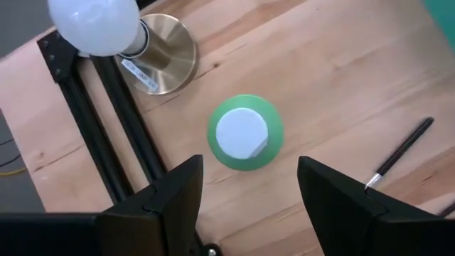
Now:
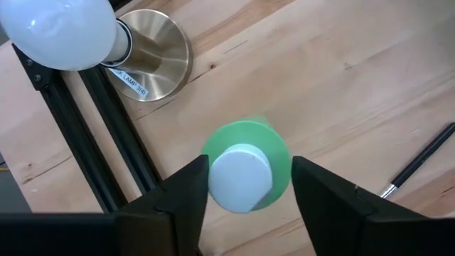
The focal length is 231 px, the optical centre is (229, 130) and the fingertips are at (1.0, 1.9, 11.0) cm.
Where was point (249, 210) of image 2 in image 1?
[247, 158]
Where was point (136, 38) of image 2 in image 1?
[152, 36]
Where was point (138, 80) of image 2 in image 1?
[149, 75]
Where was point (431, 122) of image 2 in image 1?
[409, 118]
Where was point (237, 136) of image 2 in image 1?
[237, 103]
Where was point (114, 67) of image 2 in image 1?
[131, 59]
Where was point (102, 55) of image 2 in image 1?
[127, 44]
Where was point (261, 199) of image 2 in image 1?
[261, 151]
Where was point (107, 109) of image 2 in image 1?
[119, 102]
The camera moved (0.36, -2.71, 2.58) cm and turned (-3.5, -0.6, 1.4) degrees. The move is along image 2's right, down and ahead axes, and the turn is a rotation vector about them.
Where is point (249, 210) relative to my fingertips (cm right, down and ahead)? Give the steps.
Same point in image 1: (247, 158)
Lens distortion: small
Corrected for the turn = (247, 158) rotated by (3.5, 0.6, -1.4) degrees = (250, 143)
Disparity in y = 143 - 210 = -67 px
Pixels from centre = 143 - 130 = 13 px
Depth = (focal length × move down - pixels from centre × move ahead) / disparity = (231 × (-2.71) - 13 × 2.58) / (-67) = (-626.01 - 33.54) / (-67) = -659.55 / (-67) = 9.8 cm
Right of the camera = (x - centre x) × depth / focal length = (249 - 229) × 9.8 / 231 = 0.8 cm
Down from the camera = (y - centre y) × depth / focal length = (210 - 130) × 9.8 / 231 = 3.4 cm
Offset = (right, down, depth) - fingertips = (0.8, 3.4, 9.8) - (1.0, 1.9, 11.0) = (-0.2, 1.5, -1.2) cm
Between the fingers? maybe
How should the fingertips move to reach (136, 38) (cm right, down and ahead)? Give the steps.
Same point in image 1: (152, 36)
Lens distortion: small
Corrected for the turn = (152, 36) rotated by (3.5, 0.6, -1.4) degrees = (150, 21)
Disparity in y = 21 - 38 = -17 px
Pixels from centre = 21 - 130 = -109 px
Depth = (focal length × move down - pixels from centre × move ahead) / disparity = (231 × (-2.71) - (-109) × 2.58) / (-17) = (-626.01 - (-281.22)) / (-17) = -344.79 / (-17) = 20.3 cm
Right of the camera = (x - centre x) × depth / focal length = (136 - 229) × 20.3 / 231 = -8.2 cm
Down from the camera = (y - centre y) × depth / focal length = (38 - 130) × 20.3 / 231 = -8.1 cm
Offset = (right, down, depth) - fingertips = (-8.2, -8.1, 20.3) - (1.0, 1.9, 11.0) = (-9.2, -10.0, 9.3) cm
Between the fingers? no
